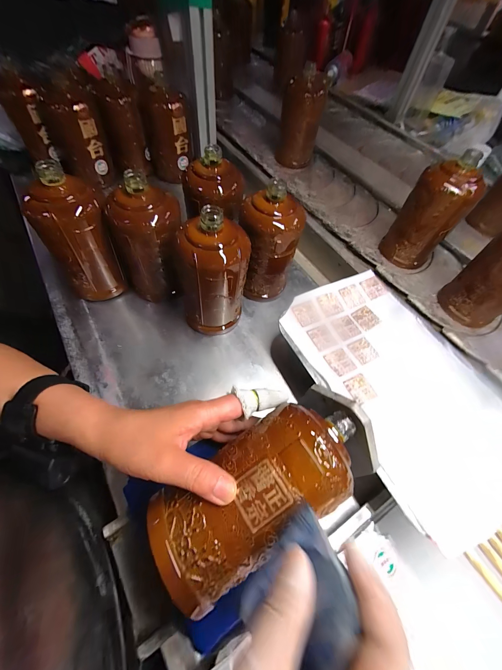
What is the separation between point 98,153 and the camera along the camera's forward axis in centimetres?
52.4

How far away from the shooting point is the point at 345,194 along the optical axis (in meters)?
0.620

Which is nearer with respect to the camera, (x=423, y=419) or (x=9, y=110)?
(x=423, y=419)

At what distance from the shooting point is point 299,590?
0.139 m

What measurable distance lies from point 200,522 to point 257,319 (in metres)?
0.302

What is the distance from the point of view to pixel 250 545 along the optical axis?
0.601 ft

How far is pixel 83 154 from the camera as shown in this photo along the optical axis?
0.519 metres

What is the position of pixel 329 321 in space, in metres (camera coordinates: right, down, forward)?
(0.116, -0.020, 0.391)

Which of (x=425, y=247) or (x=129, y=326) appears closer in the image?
(x=129, y=326)

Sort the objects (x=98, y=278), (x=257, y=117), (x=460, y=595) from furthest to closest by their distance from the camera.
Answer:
(x=257, y=117), (x=98, y=278), (x=460, y=595)

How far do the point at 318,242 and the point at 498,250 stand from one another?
271mm

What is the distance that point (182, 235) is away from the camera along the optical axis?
31.5 centimetres

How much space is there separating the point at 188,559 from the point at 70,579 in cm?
13.5

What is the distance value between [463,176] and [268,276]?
12.89 inches

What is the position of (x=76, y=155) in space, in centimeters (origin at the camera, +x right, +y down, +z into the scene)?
(-34.8, -35.7, 52.8)

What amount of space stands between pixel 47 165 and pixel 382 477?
1.641ft

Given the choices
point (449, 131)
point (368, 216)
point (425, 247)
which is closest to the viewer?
point (425, 247)

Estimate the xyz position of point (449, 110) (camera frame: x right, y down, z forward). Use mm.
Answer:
(663, -752, 887)

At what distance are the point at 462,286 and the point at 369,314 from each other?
169 millimetres

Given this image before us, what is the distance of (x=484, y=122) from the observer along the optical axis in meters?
0.782

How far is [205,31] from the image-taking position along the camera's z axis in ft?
1.726

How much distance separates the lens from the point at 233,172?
0.389 metres
